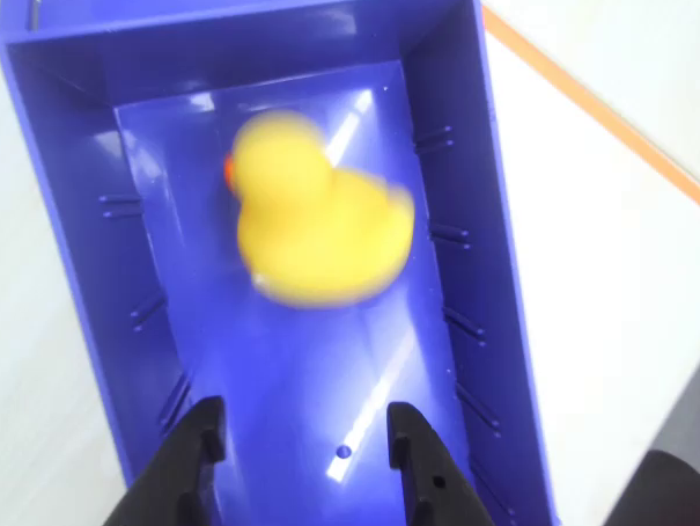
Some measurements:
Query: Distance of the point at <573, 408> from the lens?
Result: 0.209 m
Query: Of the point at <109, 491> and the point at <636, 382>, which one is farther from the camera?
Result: The point at <636, 382>
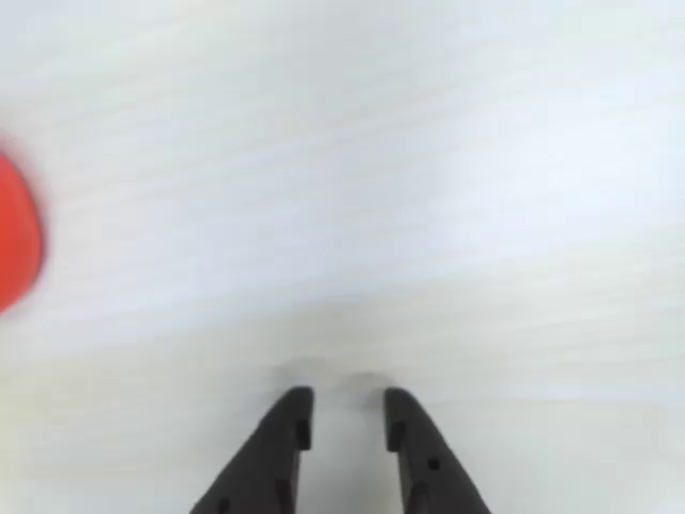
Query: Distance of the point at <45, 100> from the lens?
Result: 0.125 m
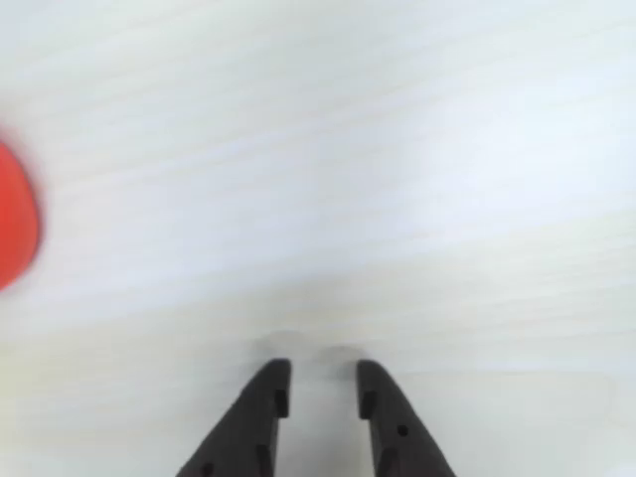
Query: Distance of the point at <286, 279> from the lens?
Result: 0.115 m
